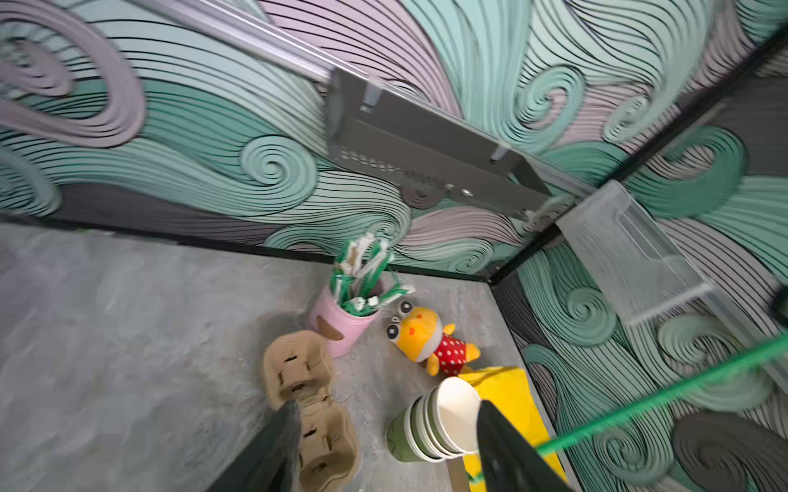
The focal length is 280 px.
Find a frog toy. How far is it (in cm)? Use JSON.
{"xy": [417, 333], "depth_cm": 58.3}
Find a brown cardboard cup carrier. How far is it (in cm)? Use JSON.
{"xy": [296, 367], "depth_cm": 47.1}
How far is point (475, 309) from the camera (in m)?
0.831
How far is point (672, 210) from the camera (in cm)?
61.0
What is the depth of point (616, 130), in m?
0.603
